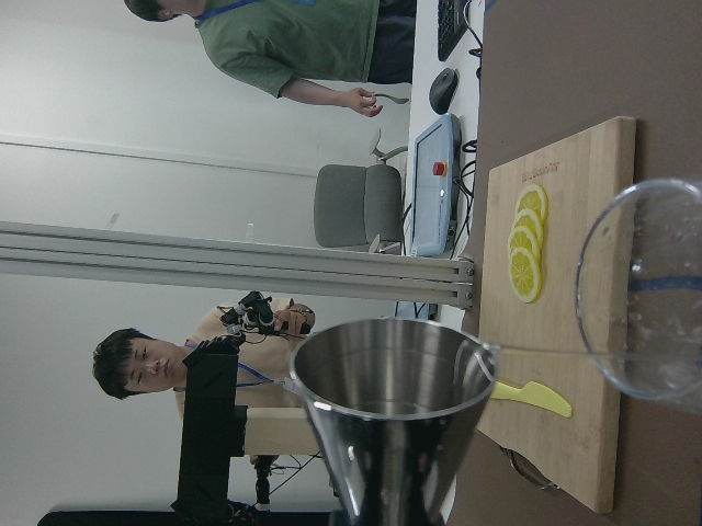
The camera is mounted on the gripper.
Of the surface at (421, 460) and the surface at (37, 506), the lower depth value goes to the surface at (421, 460).
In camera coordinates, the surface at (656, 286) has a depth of 16.5cm.
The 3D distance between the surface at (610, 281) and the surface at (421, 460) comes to 9.0cm.
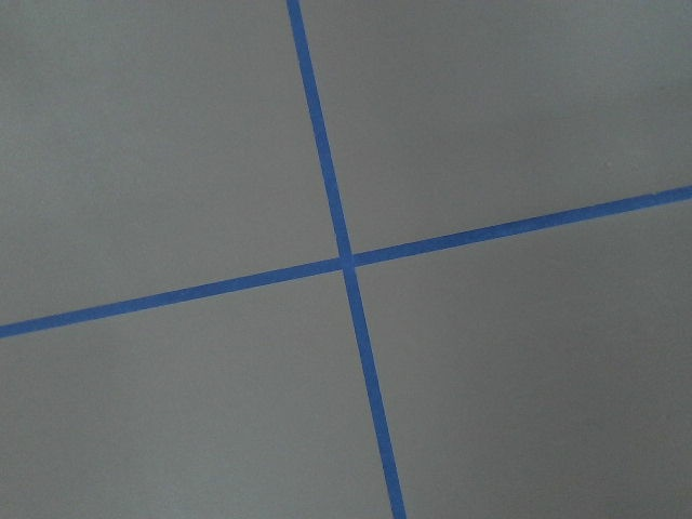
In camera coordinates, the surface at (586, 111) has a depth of 37.7cm.
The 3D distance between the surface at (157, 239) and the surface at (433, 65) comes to 25.7cm.
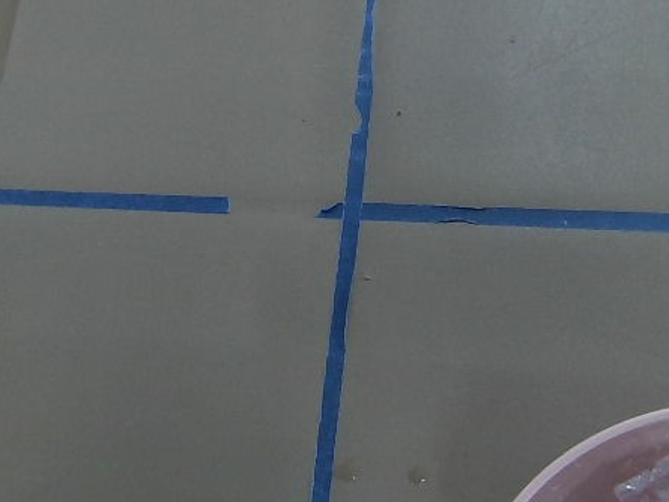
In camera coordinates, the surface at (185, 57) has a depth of 43.4cm.
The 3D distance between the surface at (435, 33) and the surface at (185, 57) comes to 15.2cm.
